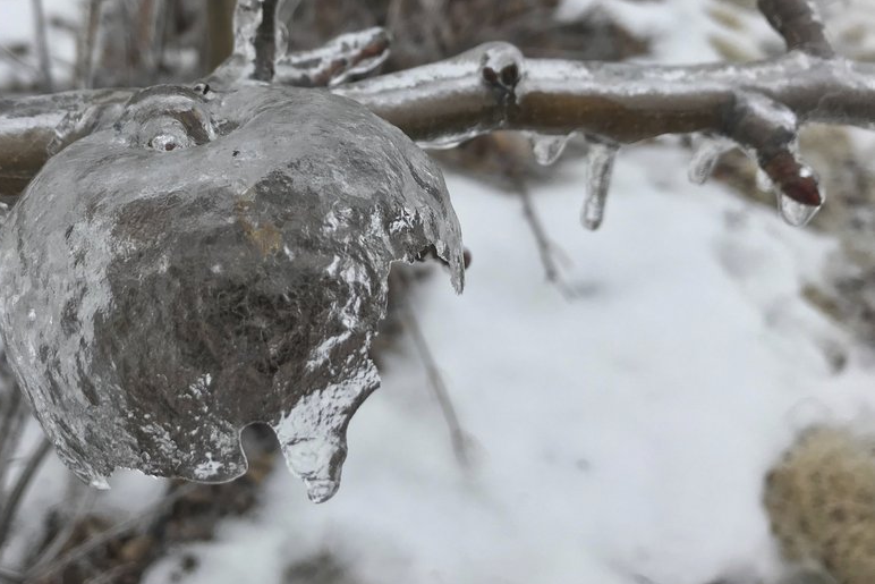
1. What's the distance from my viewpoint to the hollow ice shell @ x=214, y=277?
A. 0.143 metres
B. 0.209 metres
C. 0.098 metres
A.
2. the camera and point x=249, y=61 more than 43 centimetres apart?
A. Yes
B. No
B.
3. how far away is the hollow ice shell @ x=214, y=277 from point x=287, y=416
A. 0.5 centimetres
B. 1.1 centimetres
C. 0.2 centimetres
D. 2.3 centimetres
D.
